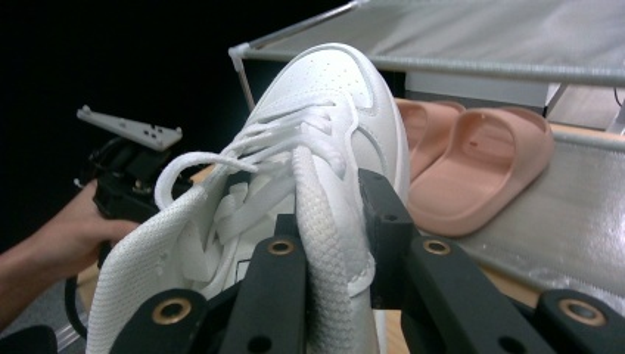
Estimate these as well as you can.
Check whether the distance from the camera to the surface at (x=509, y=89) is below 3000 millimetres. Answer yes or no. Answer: Yes
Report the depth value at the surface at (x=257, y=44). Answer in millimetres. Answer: About 410 millimetres from the camera.
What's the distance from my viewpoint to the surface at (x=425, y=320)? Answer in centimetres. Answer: Close to 7 centimetres.
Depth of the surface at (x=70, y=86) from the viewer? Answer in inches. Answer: About 34 inches from the camera.
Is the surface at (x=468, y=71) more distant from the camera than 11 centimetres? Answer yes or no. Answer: Yes
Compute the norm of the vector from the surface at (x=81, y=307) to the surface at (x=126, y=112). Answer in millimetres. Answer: They're about 749 millimetres apart.
